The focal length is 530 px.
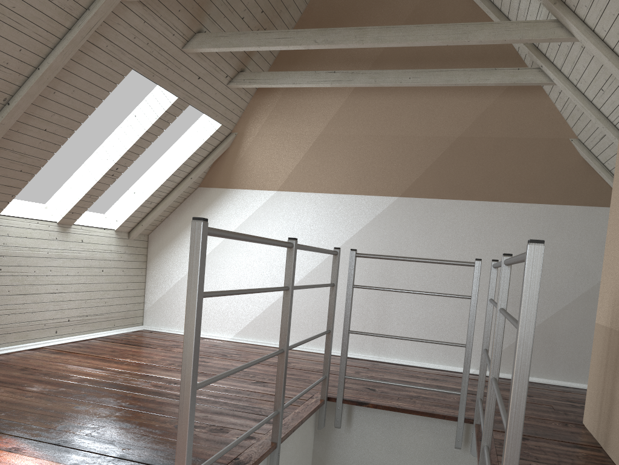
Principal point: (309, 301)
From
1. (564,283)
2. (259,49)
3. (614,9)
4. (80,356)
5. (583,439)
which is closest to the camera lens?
(614,9)

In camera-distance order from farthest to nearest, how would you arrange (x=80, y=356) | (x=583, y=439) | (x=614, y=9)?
(x=80, y=356), (x=583, y=439), (x=614, y=9)

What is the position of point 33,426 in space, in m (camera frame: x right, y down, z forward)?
(-1.09, 0.49, 2.09)

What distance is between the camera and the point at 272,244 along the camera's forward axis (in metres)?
1.88

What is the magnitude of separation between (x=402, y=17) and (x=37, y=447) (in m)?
3.13

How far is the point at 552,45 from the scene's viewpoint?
2.83 meters

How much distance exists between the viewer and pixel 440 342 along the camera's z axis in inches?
109

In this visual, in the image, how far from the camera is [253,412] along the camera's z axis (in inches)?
100.0

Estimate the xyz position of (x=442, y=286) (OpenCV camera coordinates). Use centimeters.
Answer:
(102, -12, 408)

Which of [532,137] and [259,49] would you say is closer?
[259,49]

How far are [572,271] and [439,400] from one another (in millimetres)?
1566

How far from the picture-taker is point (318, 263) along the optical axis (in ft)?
14.2

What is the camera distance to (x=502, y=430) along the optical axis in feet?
8.50

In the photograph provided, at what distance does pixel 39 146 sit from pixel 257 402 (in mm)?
1860

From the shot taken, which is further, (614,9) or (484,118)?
(484,118)

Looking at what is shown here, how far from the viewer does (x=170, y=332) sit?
4.71 metres

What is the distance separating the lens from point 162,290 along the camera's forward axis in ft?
15.6

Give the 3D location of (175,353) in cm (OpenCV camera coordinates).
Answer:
(-96, 37, 381)

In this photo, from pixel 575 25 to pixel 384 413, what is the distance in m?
2.22

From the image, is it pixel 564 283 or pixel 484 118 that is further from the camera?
pixel 564 283

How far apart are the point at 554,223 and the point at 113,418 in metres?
3.22

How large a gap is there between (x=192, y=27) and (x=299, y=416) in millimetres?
2187

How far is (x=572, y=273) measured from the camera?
12.5 feet
